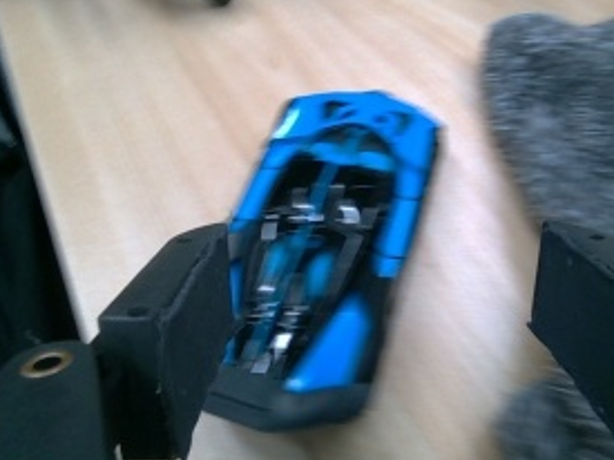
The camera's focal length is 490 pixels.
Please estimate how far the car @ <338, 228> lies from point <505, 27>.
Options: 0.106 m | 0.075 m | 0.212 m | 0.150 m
0.150 m
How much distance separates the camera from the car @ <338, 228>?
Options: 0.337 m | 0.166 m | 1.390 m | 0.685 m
0.166 m
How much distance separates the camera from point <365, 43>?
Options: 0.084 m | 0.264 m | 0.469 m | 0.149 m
0.264 m
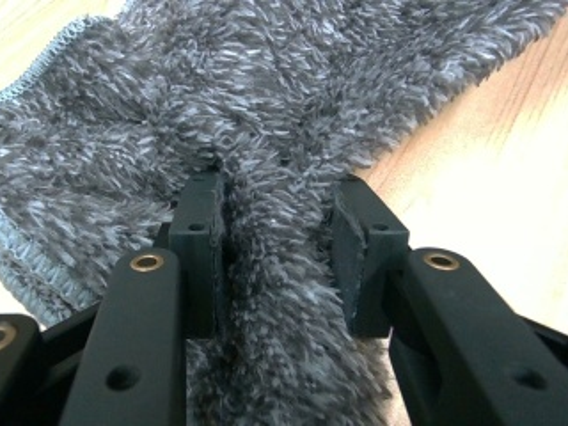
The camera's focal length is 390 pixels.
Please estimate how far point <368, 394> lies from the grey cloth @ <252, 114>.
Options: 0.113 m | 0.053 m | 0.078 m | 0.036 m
0.078 m
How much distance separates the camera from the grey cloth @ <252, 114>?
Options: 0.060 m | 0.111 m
0.111 m
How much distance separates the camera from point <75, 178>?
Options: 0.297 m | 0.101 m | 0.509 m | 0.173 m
0.101 m
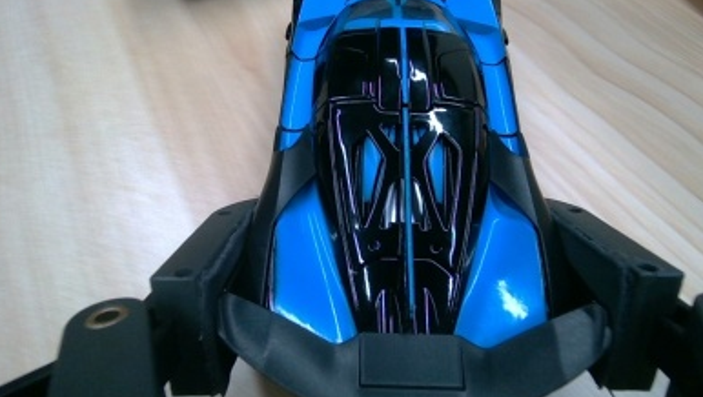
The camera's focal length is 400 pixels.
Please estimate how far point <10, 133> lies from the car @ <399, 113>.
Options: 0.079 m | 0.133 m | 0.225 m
0.133 m
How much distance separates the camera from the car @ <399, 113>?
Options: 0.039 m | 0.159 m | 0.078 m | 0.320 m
0.078 m
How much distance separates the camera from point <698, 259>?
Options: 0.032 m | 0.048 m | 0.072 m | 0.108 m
0.108 m
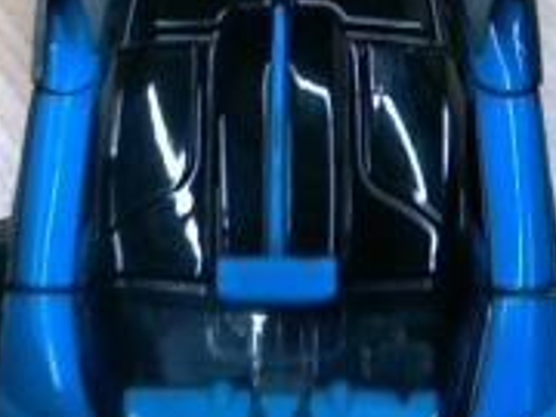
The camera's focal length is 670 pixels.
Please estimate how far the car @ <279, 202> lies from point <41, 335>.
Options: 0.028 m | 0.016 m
0.028 m
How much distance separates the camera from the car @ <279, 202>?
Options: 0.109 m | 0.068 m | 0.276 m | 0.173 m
0.068 m
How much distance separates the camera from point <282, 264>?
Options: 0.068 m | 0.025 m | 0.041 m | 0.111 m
0.068 m
